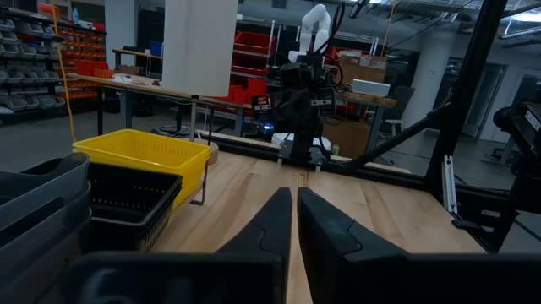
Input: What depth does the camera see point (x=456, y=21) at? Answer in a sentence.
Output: It's about 4.30 meters away.
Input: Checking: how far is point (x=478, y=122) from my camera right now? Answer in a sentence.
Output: I'd say 4.69 meters.
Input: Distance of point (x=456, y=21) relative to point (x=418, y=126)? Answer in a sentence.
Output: The distance is about 4.86 meters.
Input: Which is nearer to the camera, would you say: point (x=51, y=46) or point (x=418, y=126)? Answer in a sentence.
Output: That's point (x=418, y=126).
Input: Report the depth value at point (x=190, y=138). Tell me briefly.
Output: 0.72 meters.
